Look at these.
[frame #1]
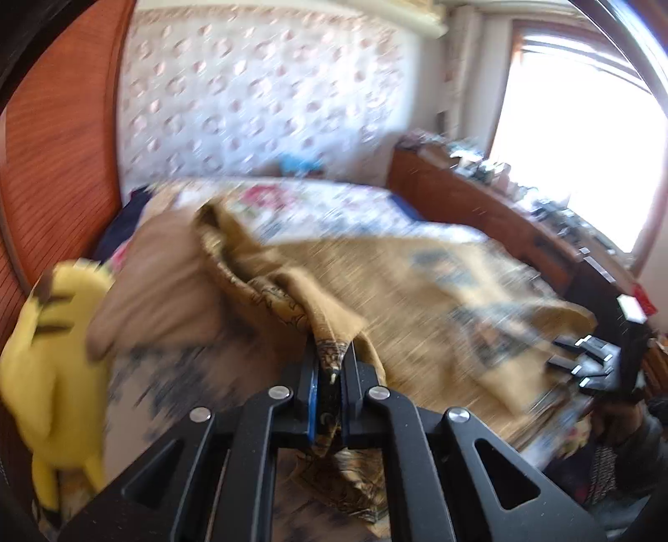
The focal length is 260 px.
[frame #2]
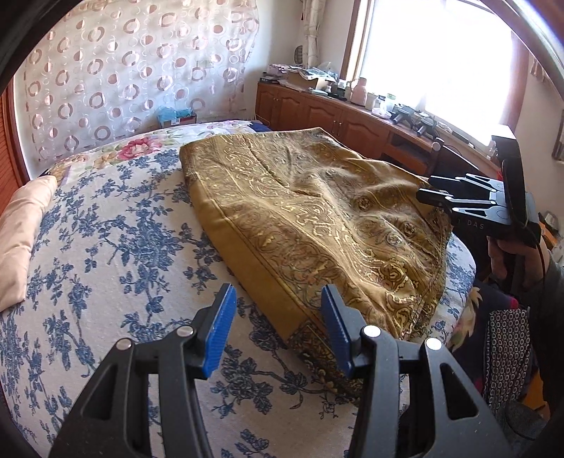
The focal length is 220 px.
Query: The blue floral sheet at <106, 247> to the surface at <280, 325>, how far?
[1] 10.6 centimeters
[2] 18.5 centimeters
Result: [2] 18.5 centimeters
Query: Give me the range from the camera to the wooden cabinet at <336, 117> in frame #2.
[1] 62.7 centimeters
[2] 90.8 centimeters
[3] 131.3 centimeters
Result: [3] 131.3 centimeters
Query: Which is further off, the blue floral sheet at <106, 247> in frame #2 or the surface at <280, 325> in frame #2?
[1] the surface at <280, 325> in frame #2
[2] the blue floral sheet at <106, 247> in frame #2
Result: [2] the blue floral sheet at <106, 247> in frame #2
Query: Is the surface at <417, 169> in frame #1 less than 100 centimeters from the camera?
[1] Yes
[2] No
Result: [2] No
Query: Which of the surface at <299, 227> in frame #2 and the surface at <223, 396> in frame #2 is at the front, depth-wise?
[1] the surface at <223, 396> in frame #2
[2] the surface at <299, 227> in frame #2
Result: [1] the surface at <223, 396> in frame #2
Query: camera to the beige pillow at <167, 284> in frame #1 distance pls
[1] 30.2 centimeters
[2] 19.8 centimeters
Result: [2] 19.8 centimeters
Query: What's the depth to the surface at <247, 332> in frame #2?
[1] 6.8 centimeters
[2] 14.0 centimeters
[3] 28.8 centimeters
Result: [2] 14.0 centimeters
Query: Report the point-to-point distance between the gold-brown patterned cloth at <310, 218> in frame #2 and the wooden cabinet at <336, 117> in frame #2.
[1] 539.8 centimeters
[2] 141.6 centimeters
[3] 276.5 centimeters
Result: [2] 141.6 centimeters
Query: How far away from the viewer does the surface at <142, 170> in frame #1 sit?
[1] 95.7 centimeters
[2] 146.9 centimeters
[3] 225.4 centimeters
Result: [2] 146.9 centimeters
